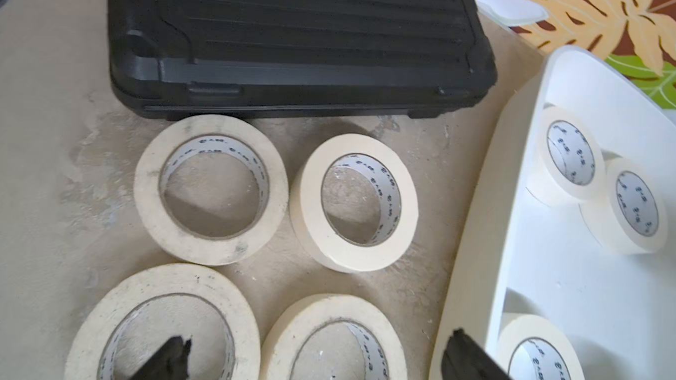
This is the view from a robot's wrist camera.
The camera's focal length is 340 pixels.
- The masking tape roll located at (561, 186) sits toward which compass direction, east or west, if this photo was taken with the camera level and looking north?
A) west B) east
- B) east
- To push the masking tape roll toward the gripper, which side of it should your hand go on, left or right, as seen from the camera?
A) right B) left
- A) right
